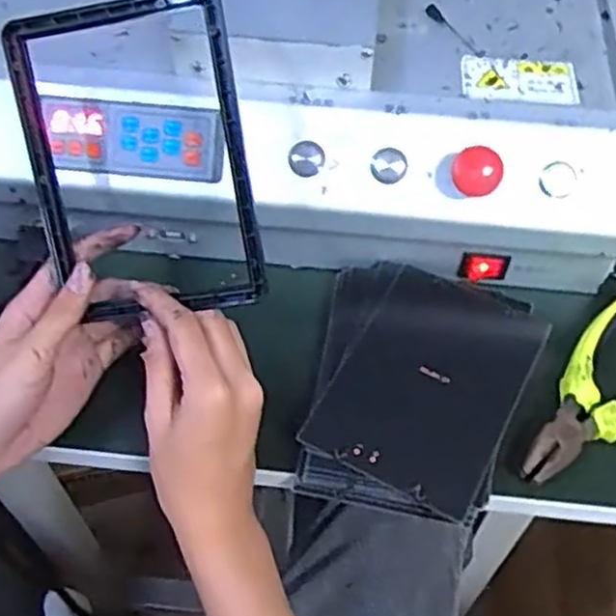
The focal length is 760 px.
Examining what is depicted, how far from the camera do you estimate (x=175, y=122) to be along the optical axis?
45.3cm

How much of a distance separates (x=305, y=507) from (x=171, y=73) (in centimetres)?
33.1

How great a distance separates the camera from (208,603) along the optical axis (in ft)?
1.25

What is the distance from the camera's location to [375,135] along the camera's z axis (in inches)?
17.81

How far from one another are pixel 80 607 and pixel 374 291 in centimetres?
39.2

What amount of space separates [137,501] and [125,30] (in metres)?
0.92

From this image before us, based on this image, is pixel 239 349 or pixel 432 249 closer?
pixel 239 349

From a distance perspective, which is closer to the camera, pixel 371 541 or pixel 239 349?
pixel 239 349

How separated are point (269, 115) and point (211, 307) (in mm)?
125

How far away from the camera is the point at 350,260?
0.52m

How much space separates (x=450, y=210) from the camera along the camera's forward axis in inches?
17.92

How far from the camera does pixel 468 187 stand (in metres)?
0.44

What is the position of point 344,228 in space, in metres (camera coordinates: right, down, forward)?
(0.023, -0.050, 0.477)

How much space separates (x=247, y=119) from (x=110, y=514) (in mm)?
935

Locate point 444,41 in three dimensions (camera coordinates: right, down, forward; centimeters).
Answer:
(8.8, -17.2, 48.9)

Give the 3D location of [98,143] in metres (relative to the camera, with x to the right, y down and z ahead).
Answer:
(-0.127, -0.099, 0.459)

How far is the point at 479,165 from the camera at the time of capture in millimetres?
435

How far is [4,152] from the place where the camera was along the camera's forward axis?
0.47 m

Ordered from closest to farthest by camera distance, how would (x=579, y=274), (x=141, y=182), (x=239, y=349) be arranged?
(x=239, y=349) → (x=141, y=182) → (x=579, y=274)

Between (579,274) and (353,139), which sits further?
(579,274)

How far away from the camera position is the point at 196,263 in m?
0.54

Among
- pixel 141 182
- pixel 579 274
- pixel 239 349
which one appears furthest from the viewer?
pixel 579 274

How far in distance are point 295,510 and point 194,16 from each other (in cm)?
36.0
